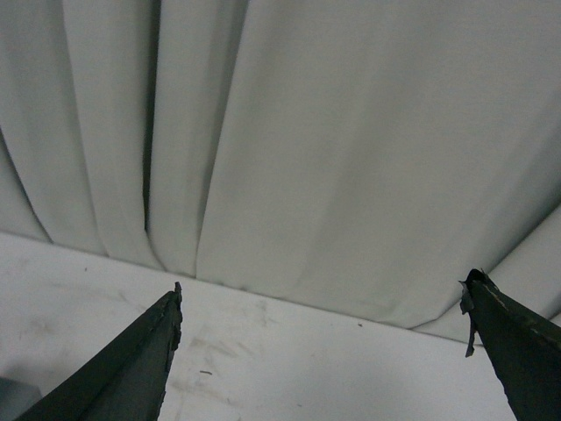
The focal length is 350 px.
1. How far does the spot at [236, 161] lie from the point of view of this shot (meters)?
0.35
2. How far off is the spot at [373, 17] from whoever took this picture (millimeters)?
263
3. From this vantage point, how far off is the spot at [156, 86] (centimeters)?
32
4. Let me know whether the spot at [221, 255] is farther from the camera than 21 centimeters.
Yes.
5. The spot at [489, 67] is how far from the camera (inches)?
11
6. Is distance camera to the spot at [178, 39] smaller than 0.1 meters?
No.
